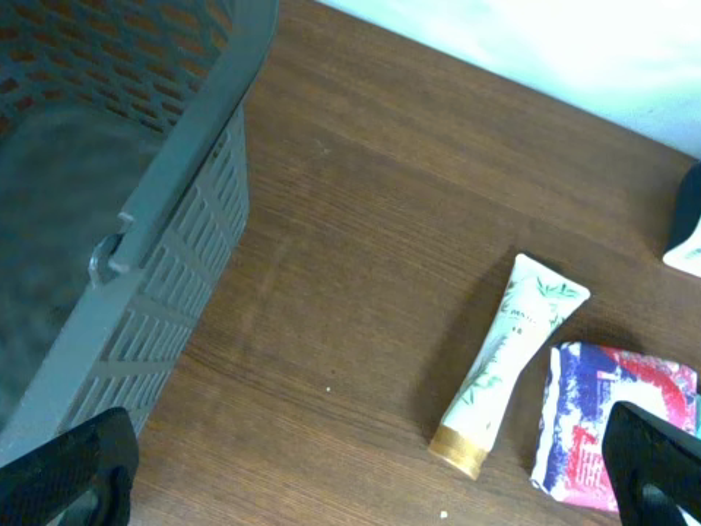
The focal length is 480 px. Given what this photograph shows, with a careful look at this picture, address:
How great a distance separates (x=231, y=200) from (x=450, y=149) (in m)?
0.27

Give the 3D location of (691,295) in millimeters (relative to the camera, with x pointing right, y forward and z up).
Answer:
(366, 487, -35)

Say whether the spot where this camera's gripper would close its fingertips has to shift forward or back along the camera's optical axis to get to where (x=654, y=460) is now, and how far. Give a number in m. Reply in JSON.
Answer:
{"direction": "back", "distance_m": 0.021}

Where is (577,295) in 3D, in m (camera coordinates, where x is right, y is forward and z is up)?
(0.221, 0.448, -0.032)

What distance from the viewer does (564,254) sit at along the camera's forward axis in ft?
1.61

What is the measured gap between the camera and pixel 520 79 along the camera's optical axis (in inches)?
21.31

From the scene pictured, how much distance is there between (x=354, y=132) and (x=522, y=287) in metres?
0.24

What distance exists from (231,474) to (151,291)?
0.794 ft

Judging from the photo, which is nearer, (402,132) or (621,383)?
(621,383)

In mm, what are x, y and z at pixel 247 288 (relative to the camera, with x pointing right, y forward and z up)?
(-99, 468, -25)

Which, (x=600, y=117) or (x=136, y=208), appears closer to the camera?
(x=136, y=208)

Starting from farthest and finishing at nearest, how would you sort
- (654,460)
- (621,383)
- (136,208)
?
(621,383) → (136,208) → (654,460)

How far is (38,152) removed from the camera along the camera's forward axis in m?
0.45

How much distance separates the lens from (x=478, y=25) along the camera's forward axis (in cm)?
49.7

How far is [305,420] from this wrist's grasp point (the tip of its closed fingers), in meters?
0.36

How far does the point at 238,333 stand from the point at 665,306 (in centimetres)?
44.1

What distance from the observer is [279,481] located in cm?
42.6

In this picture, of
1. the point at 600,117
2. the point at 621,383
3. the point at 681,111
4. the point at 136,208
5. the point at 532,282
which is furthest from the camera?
the point at 600,117

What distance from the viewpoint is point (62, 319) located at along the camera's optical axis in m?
0.41

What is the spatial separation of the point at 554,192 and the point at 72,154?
484 millimetres

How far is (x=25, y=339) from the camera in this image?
1.334 ft

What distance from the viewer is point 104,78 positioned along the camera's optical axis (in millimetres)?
409

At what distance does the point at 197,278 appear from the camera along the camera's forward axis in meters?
0.36

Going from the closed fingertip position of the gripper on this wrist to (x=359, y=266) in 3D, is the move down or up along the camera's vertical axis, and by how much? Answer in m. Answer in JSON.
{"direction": "up", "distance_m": 0.030}

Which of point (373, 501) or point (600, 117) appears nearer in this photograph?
point (373, 501)

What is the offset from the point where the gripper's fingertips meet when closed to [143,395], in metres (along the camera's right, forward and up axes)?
(-0.153, 0.255, -0.062)

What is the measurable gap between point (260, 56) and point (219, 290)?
298mm
